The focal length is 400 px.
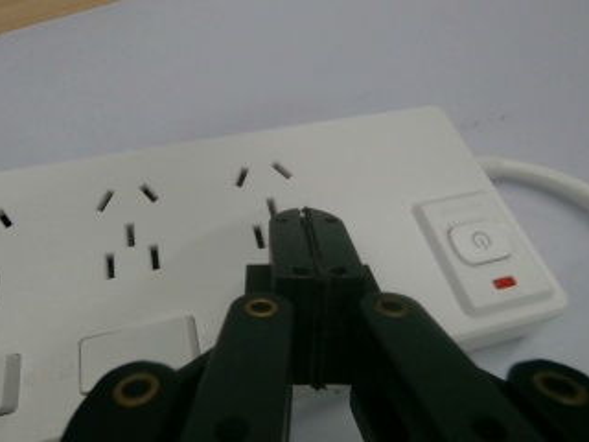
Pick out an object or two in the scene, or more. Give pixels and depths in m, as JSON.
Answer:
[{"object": "power strip", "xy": [148, 209], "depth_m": 0.121}, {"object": "power button", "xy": [479, 242], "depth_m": 0.126}]

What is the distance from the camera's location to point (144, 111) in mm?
176

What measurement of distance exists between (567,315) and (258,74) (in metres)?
0.162

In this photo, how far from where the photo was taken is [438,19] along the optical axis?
0.235 metres

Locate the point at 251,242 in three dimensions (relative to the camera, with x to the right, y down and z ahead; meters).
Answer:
(-0.013, 0.006, 0.119)

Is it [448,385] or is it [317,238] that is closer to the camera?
[448,385]

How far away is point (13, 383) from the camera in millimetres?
91

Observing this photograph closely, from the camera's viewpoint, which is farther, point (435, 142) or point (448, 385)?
point (435, 142)

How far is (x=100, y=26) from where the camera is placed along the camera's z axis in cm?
20.6

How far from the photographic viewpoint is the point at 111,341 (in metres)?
0.099

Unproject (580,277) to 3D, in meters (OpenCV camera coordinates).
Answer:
(0.104, 0.021, 0.154)

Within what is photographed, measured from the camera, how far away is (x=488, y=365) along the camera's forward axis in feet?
0.415

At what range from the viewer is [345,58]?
20.9cm

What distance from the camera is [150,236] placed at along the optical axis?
0.381 feet

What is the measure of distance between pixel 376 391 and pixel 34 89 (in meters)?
0.196

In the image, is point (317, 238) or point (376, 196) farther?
point (376, 196)

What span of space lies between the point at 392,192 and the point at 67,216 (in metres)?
0.103

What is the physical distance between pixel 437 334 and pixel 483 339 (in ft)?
0.207
